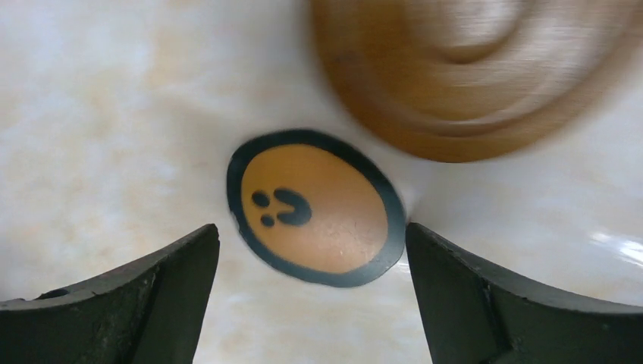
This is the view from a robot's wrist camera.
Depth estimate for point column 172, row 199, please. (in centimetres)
17.3 cm

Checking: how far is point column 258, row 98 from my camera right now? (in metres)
0.139 m

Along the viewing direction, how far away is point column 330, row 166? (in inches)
5.7 in

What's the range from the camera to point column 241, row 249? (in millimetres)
177 mm

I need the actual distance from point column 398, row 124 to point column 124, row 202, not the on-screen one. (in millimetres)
154 mm

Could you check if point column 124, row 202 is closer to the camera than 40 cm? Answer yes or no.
yes

